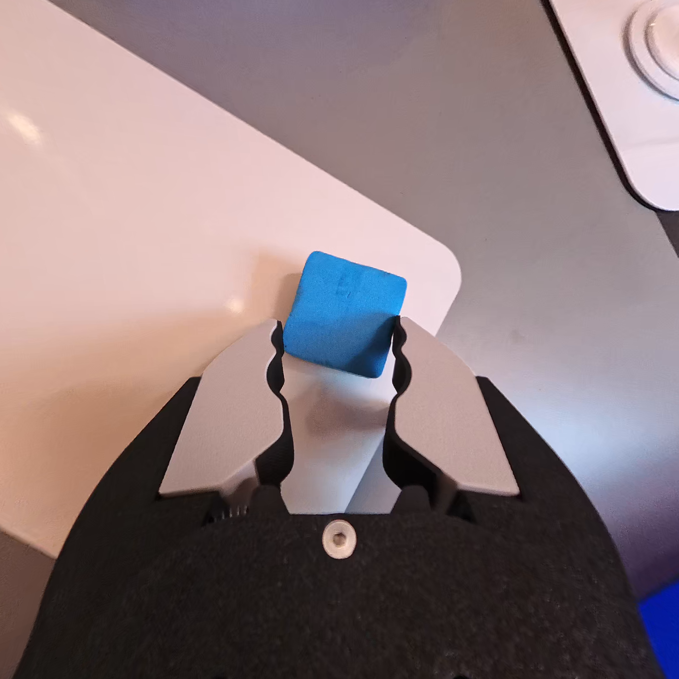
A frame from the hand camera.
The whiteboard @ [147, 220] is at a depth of 153 mm.
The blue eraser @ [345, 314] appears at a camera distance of 130 mm.
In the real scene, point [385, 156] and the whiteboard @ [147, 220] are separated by 143 mm, point to point.
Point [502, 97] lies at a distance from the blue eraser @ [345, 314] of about 197 mm.
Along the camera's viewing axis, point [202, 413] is 78 mm out.
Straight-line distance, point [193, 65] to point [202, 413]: 210 mm.
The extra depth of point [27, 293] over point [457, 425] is 65 mm.
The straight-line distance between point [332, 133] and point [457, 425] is 182 mm.
